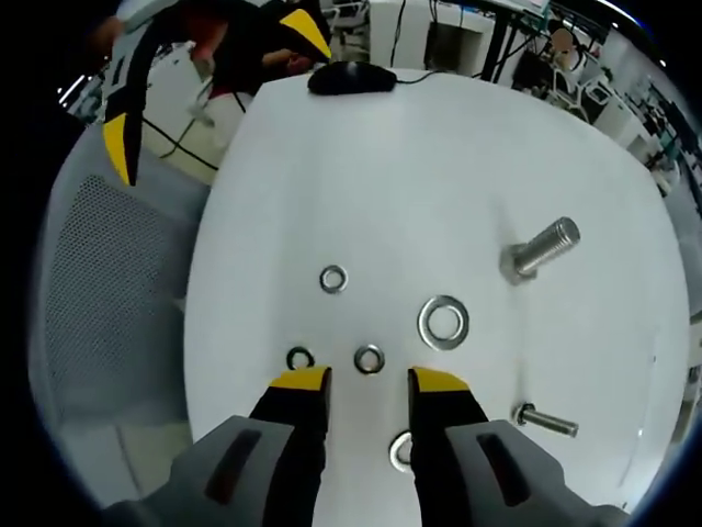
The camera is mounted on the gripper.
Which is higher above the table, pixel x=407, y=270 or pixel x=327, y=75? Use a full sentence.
The one that's higher is pixel x=327, y=75.

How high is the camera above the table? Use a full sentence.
The lens's height over the table is 145 millimeters.

